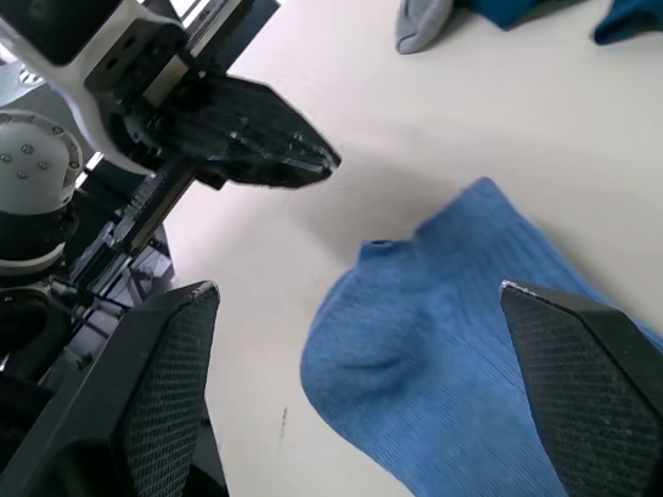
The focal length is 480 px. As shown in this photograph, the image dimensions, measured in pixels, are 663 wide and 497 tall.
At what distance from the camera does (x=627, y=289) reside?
0.504ft

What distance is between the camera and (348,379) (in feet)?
0.617

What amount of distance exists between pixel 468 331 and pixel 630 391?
111mm

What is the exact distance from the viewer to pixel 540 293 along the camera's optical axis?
0.089m

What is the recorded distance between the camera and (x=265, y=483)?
0.713 feet

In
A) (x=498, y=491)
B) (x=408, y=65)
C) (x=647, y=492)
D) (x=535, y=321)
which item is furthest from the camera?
(x=408, y=65)

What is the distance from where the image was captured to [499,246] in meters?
0.178

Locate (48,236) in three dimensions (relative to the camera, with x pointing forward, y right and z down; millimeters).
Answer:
(287, -175, -7)

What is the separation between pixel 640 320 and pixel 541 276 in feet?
0.106

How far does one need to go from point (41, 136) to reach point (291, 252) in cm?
15.2

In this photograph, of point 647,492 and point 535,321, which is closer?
point 647,492

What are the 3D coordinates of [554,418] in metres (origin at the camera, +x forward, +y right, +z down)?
(0.084, 0.039, 0.030)

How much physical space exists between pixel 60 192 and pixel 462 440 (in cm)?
25.1

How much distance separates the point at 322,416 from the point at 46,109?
7.84 inches

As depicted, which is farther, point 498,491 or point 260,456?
point 260,456

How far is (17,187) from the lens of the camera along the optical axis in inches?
9.90

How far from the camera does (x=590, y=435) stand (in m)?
0.073

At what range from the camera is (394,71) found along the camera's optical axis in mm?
338

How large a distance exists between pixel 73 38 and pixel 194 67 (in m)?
0.044

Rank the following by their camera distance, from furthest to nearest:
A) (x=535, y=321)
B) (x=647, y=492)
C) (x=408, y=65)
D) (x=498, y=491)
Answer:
1. (x=408, y=65)
2. (x=498, y=491)
3. (x=535, y=321)
4. (x=647, y=492)

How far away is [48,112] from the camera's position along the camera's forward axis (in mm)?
233

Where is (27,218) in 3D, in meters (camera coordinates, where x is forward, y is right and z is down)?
(0.269, -0.176, -0.018)

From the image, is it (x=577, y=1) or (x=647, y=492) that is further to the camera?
(x=577, y=1)
